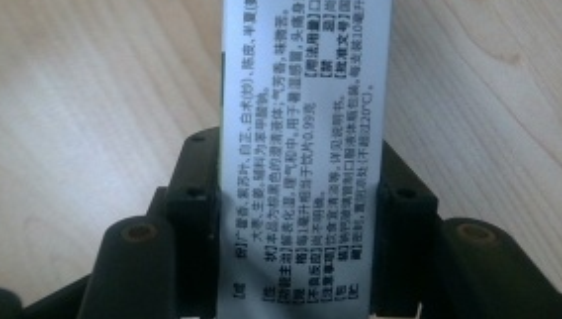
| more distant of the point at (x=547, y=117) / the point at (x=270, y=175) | point at (x=547, y=117) |
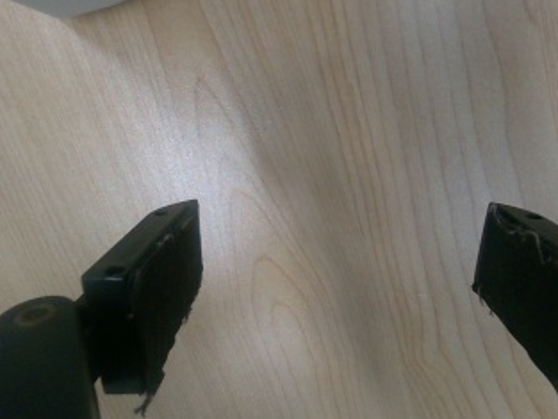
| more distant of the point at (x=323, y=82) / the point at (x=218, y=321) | point at (x=218, y=321) |
